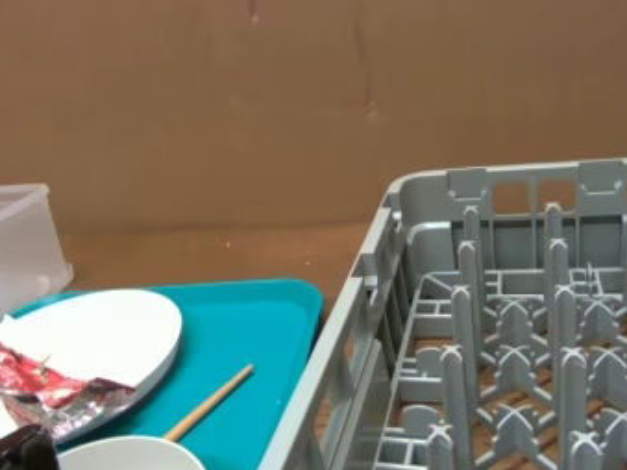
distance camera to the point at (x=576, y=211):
43.5 centimetres
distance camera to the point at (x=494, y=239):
46.8 centimetres
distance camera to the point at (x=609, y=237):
44.1 centimetres
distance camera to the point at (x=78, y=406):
38.1 centimetres
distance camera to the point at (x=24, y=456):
8.8 centimetres
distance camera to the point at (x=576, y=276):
45.0 centimetres
